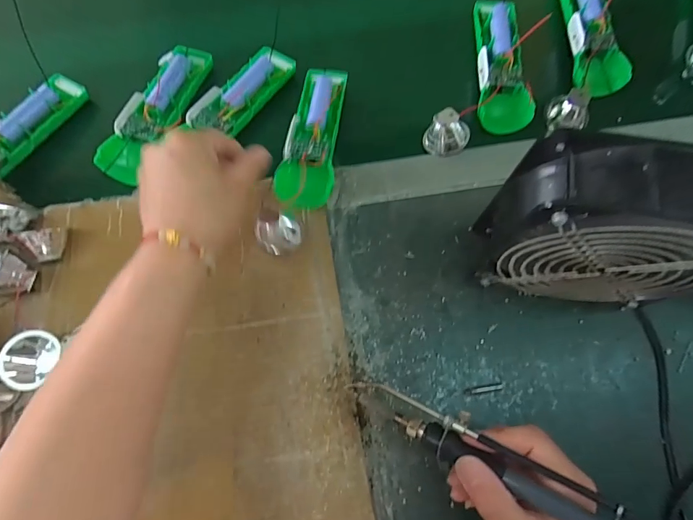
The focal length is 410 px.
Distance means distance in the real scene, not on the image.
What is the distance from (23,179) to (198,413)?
0.977 ft

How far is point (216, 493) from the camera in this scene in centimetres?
29.2

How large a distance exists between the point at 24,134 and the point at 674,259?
1.724 feet

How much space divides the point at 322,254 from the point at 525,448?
0.686 feet

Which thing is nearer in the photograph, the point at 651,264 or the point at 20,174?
the point at 651,264

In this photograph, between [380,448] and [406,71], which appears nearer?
[380,448]

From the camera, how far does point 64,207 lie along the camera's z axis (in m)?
0.364

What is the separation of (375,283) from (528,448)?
0.171 meters

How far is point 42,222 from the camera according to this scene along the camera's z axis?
13.96 inches

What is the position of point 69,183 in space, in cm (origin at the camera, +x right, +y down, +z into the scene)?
(-29.6, -8.1, 42.8)

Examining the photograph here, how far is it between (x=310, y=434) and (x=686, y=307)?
0.320 m

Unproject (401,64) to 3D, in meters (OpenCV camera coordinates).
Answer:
(0.058, -0.213, 0.460)

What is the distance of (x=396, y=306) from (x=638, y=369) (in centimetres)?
20.0

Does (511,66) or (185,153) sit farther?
(511,66)

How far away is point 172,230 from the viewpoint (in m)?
0.233

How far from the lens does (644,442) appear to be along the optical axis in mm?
318

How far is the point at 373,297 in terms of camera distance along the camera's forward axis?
1.162 ft

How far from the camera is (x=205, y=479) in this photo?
295 millimetres

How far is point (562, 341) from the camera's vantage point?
1.126ft

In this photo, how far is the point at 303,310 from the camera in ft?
1.127

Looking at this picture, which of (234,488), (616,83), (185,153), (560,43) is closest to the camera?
(185,153)

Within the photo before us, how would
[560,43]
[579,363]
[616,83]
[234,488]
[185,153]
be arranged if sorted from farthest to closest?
[560,43] > [616,83] > [579,363] > [234,488] > [185,153]

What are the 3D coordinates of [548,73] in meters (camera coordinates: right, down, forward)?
(0.209, -0.193, 0.443)
